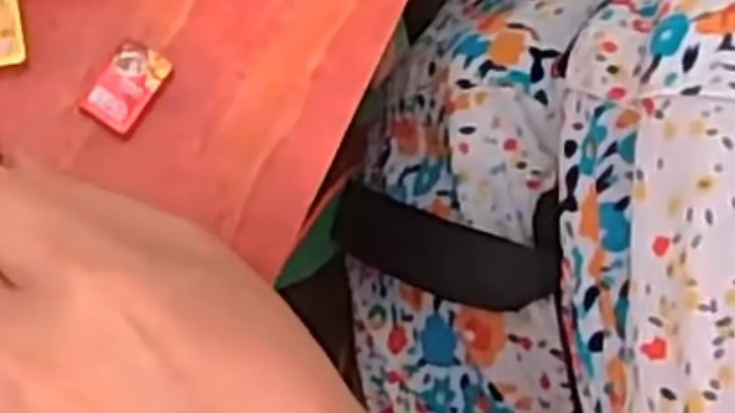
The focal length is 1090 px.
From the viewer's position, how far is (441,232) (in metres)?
0.36

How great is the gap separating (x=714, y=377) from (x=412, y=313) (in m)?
0.15

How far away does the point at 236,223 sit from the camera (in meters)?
0.31

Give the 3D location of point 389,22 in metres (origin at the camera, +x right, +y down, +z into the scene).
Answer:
(0.006, -0.056, 0.331)

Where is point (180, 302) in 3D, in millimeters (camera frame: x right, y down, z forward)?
(-42, 22, 246)

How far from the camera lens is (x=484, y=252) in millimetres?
351

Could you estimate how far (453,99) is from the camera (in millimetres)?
378

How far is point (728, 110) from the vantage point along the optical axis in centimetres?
25.9

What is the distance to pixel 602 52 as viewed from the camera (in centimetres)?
32.0

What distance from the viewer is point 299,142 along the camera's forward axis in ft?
1.04

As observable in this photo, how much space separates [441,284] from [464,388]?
0.04 metres

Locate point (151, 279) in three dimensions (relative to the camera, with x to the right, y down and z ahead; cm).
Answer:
(-4.9, 1.7, 24.4)

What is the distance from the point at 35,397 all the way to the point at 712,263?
150 millimetres

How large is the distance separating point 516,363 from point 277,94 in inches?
4.60

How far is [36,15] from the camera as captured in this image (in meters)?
0.31

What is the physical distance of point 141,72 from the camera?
0.30 metres
